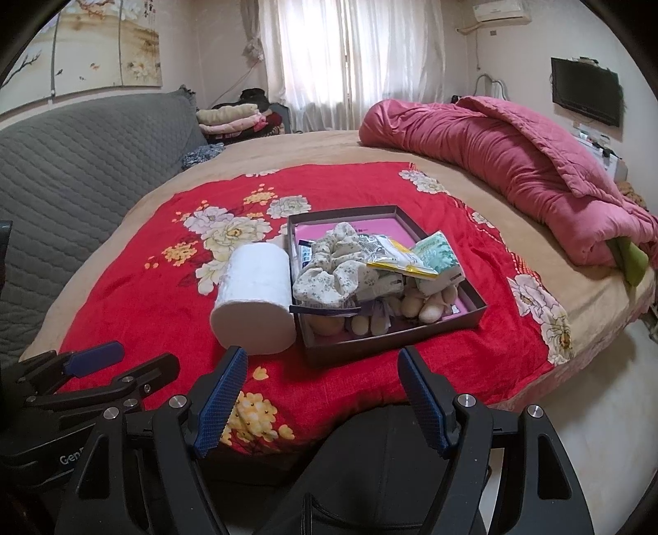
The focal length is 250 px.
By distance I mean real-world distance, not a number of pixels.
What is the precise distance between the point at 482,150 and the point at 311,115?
237.8cm

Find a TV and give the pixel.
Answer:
(586,97)

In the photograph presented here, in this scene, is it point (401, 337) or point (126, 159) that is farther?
point (126, 159)

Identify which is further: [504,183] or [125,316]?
[504,183]

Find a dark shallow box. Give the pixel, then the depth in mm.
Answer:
(370, 352), 258 mm

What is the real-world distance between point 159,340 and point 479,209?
28.86 inches

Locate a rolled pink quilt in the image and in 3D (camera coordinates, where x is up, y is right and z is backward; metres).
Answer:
(514, 161), at (0.347, 0.546, -0.515)

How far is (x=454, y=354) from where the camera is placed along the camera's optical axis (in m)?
0.240

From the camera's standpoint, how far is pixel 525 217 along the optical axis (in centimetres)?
51.8

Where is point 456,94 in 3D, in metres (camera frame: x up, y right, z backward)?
(2.447, 1.723, -2.313)

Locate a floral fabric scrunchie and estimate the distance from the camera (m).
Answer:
(333, 268), 0.245 m

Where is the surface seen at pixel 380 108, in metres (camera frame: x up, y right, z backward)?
(0.855, 0.274, -1.020)

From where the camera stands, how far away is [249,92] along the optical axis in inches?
84.00

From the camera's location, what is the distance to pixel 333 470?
0.163 meters

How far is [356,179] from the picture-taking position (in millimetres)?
701

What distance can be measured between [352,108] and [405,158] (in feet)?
6.657

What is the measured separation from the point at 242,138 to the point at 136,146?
104.1 cm

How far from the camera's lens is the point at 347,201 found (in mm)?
600

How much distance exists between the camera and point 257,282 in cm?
26.2

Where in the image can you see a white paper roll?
(255, 303)

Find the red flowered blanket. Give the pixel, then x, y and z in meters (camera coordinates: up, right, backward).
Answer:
(136, 284), at (-0.005, -0.359, -0.388)

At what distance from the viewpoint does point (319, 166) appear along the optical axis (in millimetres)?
787

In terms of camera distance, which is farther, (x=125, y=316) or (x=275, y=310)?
(x=125, y=316)
